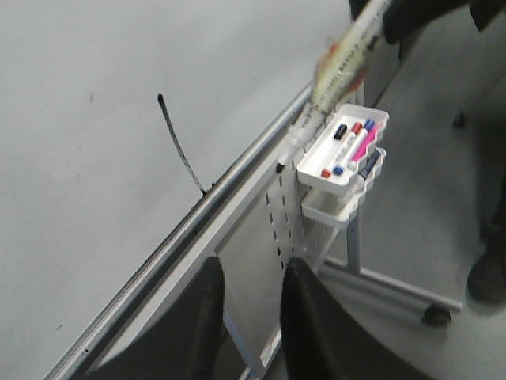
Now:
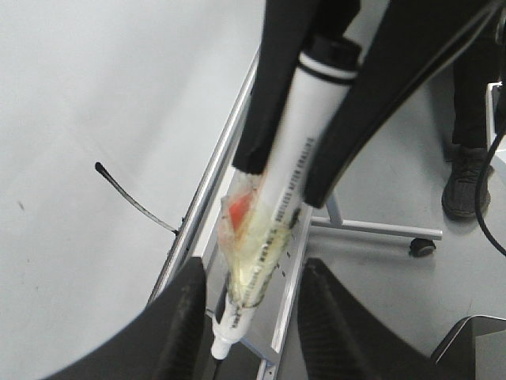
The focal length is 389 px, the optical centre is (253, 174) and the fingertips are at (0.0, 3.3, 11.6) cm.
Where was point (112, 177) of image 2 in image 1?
[168, 114]
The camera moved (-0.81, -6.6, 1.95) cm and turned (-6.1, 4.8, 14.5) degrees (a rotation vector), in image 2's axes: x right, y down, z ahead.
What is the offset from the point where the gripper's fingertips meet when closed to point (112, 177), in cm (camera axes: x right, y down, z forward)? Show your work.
In image 1: (168, 114)
Lens distortion: small
Corrected for the turn = (168, 114) rotated by (6.1, -4.8, -14.5) degrees = (113, 98)
Shift in y = 98 − 177 = -79 px
Pixels from centre = 98 − 174 = -76 px
Depth = (focal length × move down − pixels from centre × move ahead) / shift = (389 × (-6.6) − (-76) × 1.95) / (-79) = (-2567.4 − (-148.2)) / (-79) = -2419.2 / (-79) = 30.6 cm
Right of the camera = (x − centre x) × depth / focal length = (112 − 253) × 30.6 / 389 = -11.1 cm
Down from the camera = (y − centre y) × depth / focal length = (177 − 174) × 30.6 / 389 = 0.2 cm
From the fingertips = (right, down, depth) − fingertips = (-11.1, 0.2, 30.6) − (0.0, 3.3, 11.6) = (-11.1, -3.1, 19.0) cm
Between the fingers? no
